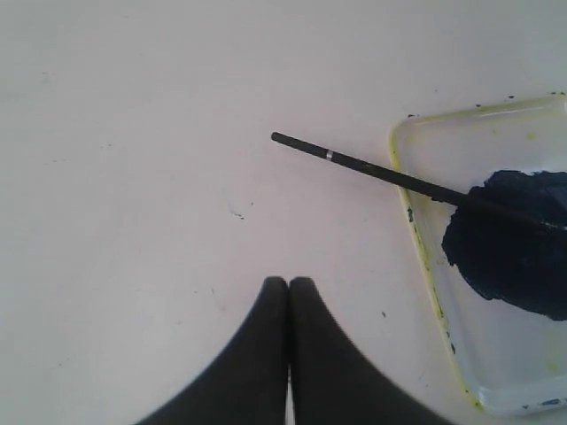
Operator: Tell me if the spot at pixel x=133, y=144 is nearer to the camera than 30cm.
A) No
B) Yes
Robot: A) No
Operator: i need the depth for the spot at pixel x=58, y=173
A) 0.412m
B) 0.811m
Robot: A) 0.412m
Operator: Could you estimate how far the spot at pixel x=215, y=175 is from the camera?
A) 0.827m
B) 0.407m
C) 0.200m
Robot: B) 0.407m
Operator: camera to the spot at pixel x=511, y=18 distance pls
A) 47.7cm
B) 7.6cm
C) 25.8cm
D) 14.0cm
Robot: A) 47.7cm
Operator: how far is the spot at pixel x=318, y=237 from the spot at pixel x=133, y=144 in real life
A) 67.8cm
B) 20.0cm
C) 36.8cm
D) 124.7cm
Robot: B) 20.0cm
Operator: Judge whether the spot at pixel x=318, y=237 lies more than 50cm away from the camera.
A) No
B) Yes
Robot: A) No
